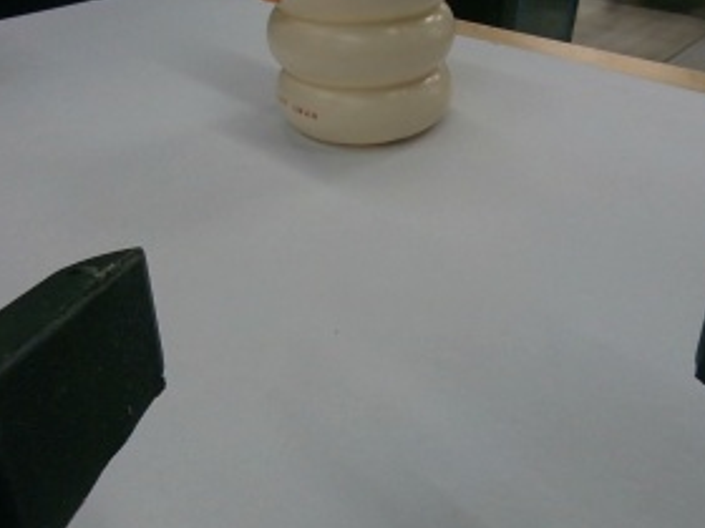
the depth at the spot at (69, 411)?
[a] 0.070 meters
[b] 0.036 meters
a
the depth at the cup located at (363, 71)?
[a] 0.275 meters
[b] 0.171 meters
a
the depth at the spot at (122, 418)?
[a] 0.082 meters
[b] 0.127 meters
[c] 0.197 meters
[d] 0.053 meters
a
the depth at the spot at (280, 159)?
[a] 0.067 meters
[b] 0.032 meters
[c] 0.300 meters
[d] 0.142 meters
c
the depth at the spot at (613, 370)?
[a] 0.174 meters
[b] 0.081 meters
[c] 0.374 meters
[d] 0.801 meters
a
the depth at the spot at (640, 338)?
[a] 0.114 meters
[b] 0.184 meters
b
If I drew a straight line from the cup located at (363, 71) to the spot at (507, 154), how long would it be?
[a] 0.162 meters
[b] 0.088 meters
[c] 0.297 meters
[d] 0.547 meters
b
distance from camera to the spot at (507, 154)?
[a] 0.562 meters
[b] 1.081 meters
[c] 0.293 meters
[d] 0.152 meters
c
